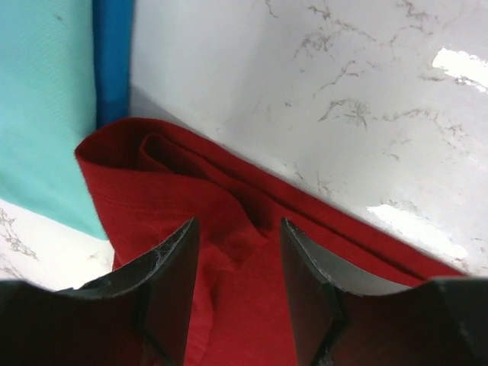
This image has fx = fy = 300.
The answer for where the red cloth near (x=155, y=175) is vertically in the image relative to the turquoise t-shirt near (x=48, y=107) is down.
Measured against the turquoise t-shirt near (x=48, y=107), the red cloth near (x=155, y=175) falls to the right in the image.
